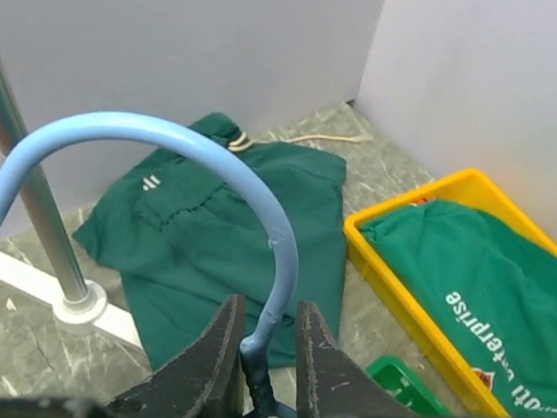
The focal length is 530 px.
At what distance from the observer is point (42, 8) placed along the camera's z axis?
0.526m

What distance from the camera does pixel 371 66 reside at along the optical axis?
2.908ft

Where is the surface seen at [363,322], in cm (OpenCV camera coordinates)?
(10.4, 13.9, 63.1)

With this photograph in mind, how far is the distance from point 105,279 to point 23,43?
265mm

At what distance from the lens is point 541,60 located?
649 mm

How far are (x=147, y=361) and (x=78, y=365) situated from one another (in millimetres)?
73

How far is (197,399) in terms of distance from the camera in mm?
78

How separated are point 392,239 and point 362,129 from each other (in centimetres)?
30.4

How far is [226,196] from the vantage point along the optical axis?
2.231 feet

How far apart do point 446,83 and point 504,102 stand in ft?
0.316

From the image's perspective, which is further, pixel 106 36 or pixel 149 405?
pixel 106 36

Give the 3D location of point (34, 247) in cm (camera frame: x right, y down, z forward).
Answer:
(-29.6, 4.7, 64.4)

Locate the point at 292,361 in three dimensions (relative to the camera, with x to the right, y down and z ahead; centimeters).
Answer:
(1.6, 17.1, 57.8)

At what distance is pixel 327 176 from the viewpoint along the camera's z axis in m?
0.728

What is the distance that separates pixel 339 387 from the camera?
8.3 centimetres

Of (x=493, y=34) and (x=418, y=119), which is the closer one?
(x=493, y=34)

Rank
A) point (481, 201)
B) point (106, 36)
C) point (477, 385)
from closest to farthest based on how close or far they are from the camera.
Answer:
point (477, 385) < point (106, 36) < point (481, 201)

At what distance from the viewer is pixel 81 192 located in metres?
0.689

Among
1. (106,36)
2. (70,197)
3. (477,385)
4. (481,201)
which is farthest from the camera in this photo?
(481,201)

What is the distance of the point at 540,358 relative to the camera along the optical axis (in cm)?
58.4

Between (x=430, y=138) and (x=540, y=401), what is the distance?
1.425ft

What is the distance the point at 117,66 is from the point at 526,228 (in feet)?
1.837

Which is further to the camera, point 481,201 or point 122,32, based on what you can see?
point 481,201
